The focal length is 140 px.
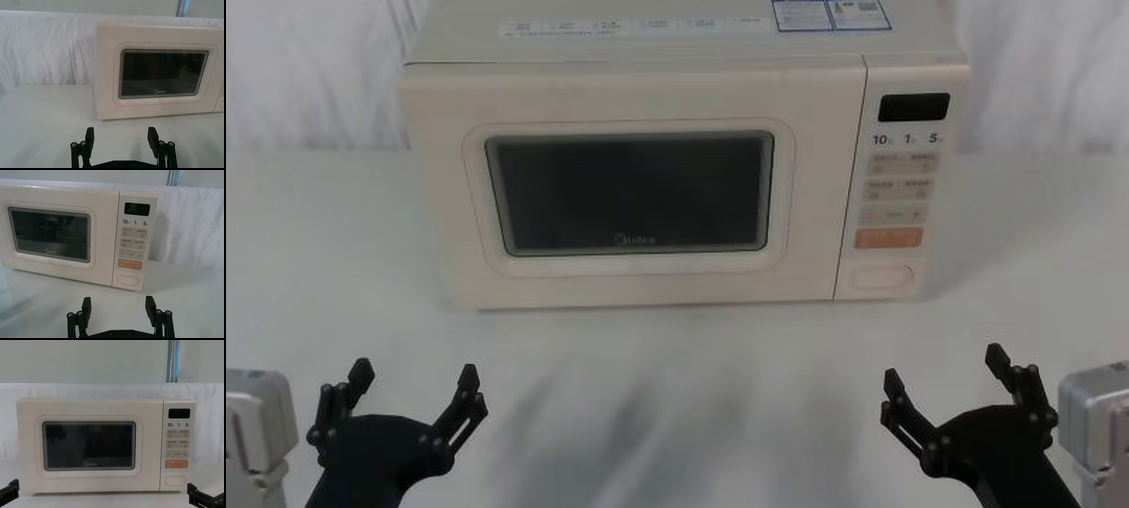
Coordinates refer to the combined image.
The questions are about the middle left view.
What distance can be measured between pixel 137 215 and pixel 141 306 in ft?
0.70

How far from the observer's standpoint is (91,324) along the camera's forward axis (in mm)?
275

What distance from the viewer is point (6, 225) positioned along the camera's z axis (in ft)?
1.20

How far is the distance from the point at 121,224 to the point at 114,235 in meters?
0.03

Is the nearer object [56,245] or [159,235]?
[56,245]

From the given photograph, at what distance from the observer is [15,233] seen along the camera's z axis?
376 mm

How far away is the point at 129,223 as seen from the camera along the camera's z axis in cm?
30.4

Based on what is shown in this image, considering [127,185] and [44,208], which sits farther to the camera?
[127,185]

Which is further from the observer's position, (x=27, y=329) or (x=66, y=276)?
(x=66, y=276)

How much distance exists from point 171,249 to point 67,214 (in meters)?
0.50

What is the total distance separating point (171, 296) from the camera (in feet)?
1.24

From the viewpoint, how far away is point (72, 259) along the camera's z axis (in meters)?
0.38

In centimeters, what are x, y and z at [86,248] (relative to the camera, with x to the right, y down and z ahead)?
(-6.3, -1.6, 35.4)

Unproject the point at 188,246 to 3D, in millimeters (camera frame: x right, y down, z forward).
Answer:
(346, -40, 620)

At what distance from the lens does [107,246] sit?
0.34 metres

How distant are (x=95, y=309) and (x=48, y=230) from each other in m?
0.23

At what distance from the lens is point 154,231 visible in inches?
24.83

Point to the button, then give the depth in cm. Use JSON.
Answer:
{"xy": [128, 280], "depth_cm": 35.7}
